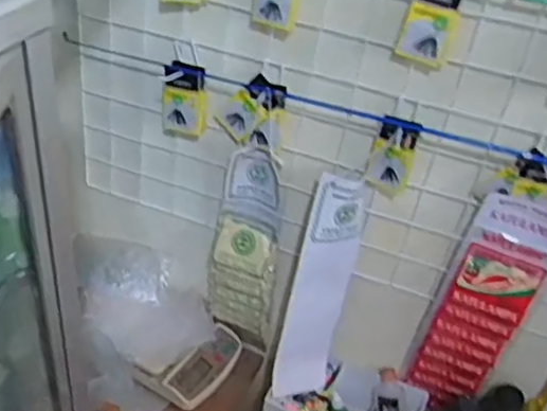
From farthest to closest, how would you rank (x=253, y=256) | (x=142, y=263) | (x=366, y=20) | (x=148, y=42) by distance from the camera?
(x=142, y=263)
(x=253, y=256)
(x=148, y=42)
(x=366, y=20)

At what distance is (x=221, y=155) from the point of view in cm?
95.4

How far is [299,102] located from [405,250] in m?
0.251

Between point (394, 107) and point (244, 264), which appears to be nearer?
point (394, 107)

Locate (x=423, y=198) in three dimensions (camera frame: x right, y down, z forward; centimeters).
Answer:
(19.3, -0.9, 89.8)

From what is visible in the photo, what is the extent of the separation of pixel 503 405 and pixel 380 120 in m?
0.469

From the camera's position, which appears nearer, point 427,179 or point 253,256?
point 427,179

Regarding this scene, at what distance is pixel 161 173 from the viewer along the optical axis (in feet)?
3.346

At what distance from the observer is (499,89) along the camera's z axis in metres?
0.790

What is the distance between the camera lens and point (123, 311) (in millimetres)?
1068

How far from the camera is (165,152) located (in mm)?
994

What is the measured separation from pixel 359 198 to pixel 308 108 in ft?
0.443

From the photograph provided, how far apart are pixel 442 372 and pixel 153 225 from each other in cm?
49.3

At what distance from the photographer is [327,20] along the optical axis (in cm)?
81.4

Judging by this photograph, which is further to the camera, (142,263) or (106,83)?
(142,263)

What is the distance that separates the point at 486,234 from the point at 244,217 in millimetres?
331

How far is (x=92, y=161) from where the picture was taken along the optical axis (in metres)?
1.040

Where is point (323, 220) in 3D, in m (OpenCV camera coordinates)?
(0.064, 0.020, 0.894)

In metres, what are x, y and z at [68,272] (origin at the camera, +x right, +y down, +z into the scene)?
(-0.184, 0.060, 0.599)

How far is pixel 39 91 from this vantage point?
1.578 feet

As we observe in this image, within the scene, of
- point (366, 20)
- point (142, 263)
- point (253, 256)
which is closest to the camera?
point (366, 20)

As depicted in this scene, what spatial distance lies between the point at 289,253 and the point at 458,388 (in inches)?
12.67

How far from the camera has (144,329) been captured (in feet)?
3.498
